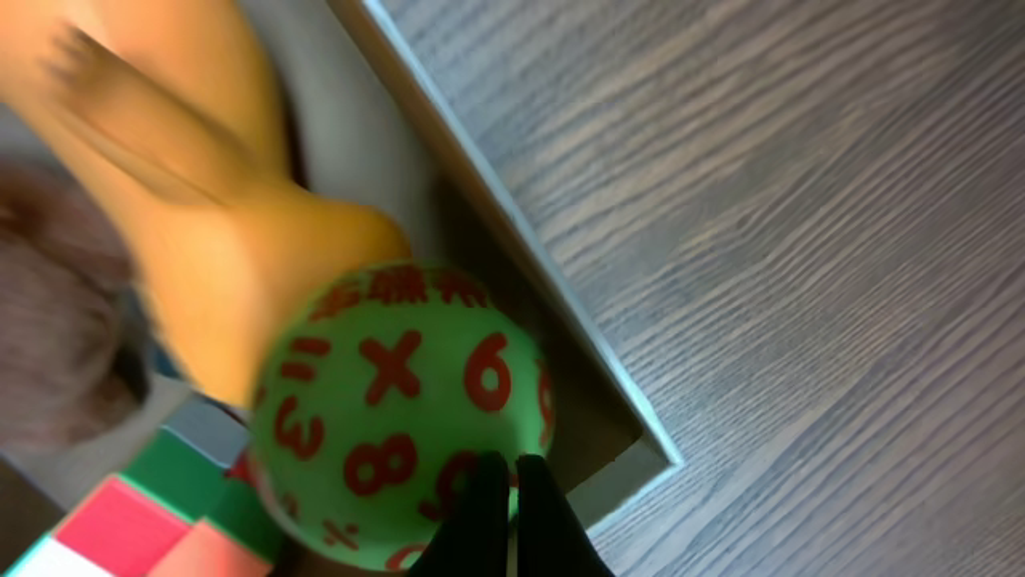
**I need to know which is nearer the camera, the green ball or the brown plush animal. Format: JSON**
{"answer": "green ball"}

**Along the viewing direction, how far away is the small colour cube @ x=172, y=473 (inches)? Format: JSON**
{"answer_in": 5.7}

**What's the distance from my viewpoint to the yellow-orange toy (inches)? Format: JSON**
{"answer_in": 4.2}

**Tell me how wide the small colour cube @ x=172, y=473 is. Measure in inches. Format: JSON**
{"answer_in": 0.9}

